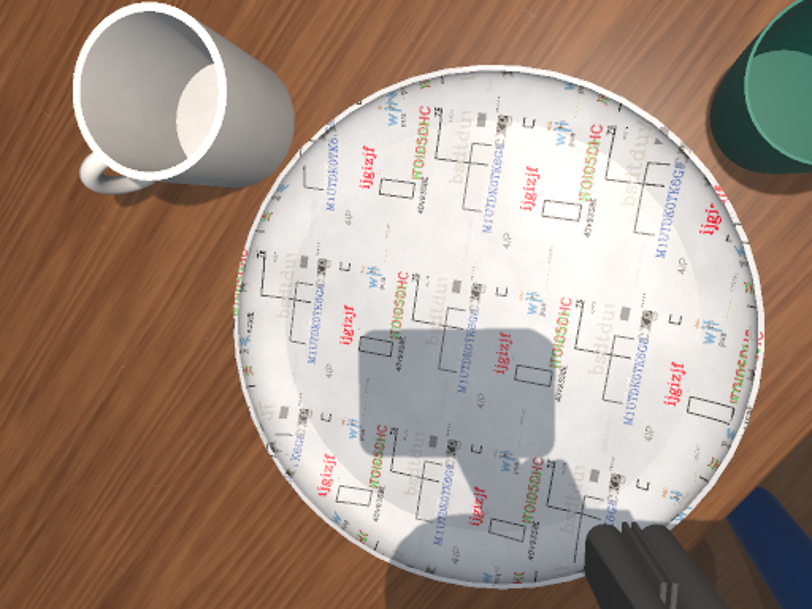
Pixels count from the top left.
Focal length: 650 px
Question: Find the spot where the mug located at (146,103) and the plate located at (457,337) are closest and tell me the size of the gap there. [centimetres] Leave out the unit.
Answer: 1.1

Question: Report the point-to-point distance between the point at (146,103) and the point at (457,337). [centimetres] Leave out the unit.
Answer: 21.0

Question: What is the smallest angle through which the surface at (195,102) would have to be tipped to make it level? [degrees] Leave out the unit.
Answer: 0

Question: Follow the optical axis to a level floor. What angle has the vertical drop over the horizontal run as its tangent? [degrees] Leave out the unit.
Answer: 76

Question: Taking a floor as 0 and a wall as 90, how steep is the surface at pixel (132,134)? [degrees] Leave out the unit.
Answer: 89

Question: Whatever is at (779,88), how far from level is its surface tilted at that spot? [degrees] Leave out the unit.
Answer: 0

